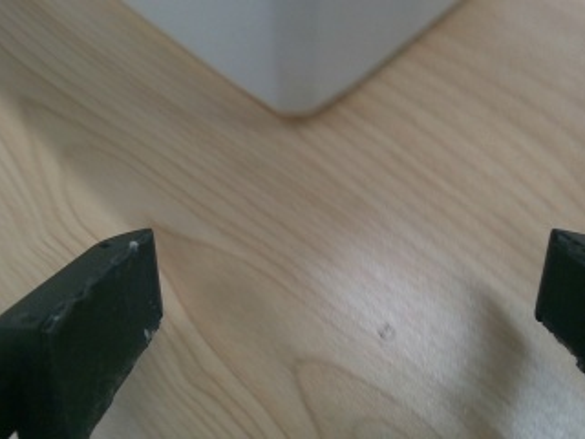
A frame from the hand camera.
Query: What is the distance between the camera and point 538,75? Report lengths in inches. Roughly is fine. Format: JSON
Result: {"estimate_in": 6}
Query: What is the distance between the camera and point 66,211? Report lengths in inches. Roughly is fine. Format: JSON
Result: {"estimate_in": 5}
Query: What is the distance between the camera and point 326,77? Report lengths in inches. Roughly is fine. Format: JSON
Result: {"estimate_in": 5}
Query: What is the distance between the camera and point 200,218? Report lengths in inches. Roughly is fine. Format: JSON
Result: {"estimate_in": 5}
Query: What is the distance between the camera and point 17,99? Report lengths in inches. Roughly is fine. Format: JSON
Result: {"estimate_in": 6}
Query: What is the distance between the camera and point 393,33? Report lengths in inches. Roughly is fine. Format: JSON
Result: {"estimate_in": 5}
